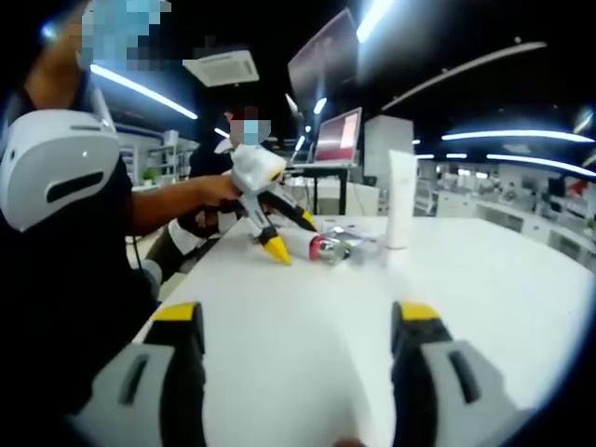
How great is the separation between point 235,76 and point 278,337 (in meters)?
3.43

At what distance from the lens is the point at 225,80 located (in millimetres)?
2460

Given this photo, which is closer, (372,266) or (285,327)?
(285,327)

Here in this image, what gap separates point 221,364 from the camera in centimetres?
12.0

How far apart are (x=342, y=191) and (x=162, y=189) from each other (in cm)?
81.7

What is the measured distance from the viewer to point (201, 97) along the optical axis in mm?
3247

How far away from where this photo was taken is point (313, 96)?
870 millimetres

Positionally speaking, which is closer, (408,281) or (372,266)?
(408,281)

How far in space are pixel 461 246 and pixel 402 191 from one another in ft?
0.96

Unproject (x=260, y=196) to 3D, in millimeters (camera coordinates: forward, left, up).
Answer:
(355, 68, 44)

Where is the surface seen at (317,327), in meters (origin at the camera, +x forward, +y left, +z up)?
(0.175, -0.020, -0.107)

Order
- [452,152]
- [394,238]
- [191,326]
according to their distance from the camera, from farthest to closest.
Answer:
[452,152], [394,238], [191,326]

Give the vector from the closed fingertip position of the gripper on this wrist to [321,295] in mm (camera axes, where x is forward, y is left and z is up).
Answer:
(102, -19, -38)

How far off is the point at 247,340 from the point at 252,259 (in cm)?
18.5

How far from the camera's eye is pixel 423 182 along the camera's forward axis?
2.97 meters

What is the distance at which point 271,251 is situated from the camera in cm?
30.3

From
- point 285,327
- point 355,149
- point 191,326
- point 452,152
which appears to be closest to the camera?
point 191,326

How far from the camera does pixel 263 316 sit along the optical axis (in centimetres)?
19.0

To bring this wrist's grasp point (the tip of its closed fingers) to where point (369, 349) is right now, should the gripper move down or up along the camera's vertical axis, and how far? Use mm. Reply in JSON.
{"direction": "down", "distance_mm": 61}

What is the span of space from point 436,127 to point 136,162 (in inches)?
338.72

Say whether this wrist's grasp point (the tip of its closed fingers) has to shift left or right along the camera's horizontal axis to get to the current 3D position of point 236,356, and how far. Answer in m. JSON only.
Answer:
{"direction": "left", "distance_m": 0.064}

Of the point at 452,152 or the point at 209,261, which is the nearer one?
the point at 209,261

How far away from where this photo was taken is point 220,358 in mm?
126

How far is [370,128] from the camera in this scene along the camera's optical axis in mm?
4565

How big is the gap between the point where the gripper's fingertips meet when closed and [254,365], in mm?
78

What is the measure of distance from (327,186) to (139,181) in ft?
17.09

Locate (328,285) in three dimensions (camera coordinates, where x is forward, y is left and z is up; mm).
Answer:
(253, -42, -88)
